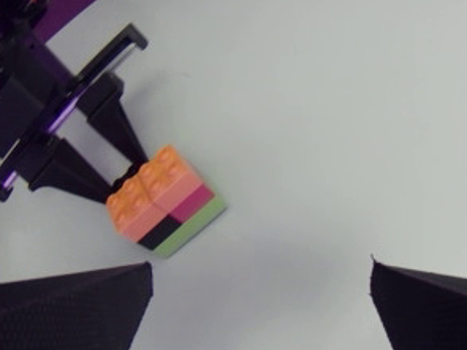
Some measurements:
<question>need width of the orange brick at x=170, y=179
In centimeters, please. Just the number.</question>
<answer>3.1</answer>
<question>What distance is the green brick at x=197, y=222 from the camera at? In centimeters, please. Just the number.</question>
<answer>25.2</answer>
